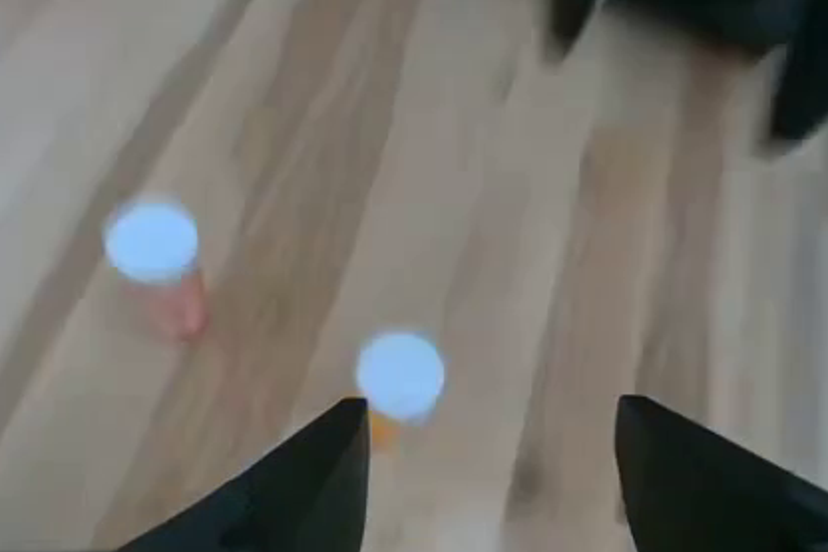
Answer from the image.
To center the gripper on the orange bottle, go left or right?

Left

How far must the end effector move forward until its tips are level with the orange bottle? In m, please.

~0.075 meters

